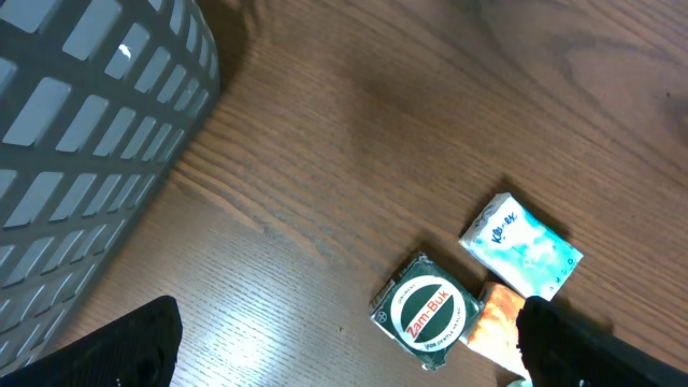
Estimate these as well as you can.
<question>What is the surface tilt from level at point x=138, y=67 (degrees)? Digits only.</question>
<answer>84</answer>
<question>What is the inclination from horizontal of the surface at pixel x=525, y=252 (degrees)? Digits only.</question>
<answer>4</answer>
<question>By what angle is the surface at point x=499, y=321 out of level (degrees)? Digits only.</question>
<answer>9</answer>
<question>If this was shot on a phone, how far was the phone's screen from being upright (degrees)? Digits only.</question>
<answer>89</answer>
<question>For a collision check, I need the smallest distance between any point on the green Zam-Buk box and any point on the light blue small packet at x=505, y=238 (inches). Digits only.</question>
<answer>0.9</answer>
